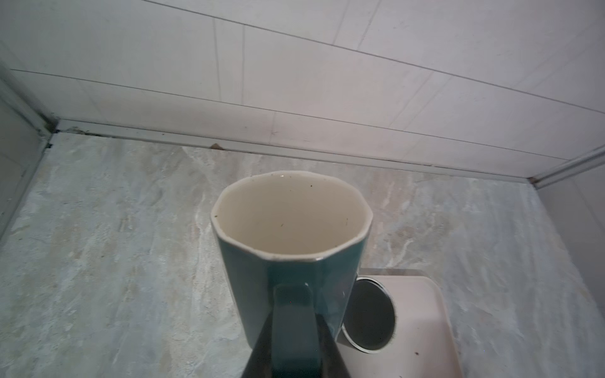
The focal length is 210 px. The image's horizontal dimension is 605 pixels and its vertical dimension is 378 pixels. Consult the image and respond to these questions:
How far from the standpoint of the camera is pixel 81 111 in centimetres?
37.5

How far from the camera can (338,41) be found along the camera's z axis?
293 mm

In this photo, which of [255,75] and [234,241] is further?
[255,75]

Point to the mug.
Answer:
(291, 249)

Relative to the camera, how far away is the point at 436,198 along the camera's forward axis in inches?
19.42

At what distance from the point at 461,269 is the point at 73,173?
72.6 cm

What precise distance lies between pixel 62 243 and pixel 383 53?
52.6cm

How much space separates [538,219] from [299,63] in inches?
28.02

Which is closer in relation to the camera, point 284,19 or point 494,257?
point 284,19

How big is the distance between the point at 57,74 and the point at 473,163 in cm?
87.7

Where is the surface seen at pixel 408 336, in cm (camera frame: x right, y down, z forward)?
(19.7, 21.3, 35.5)

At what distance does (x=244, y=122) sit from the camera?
412mm

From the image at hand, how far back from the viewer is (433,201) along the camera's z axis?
1.600 feet

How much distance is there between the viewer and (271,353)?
6.6cm

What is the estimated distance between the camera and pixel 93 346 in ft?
0.868

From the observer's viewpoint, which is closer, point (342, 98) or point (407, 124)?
point (342, 98)

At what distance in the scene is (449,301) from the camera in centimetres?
40.1

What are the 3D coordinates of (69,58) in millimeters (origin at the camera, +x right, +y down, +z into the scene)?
(-314, -189, 298)
